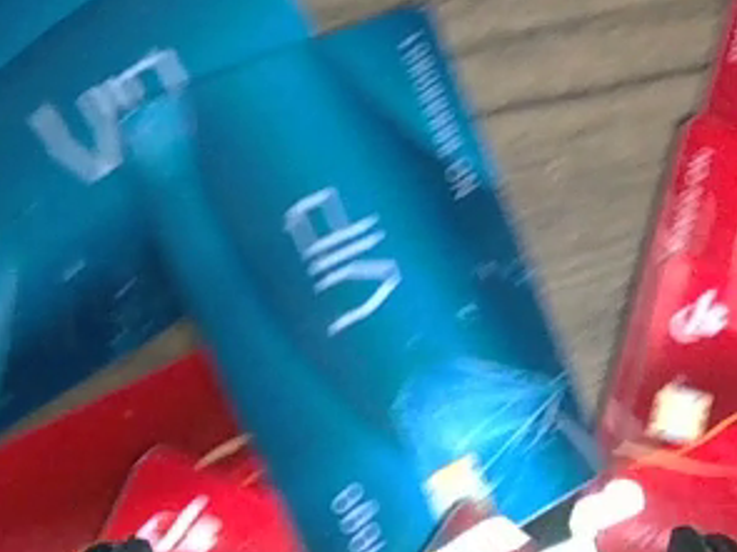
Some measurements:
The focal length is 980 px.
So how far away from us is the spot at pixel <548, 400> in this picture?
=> ~16.5 cm.
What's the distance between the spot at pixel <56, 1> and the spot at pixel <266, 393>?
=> ~6.4 cm.
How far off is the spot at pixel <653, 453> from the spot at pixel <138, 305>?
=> ~9.3 cm.
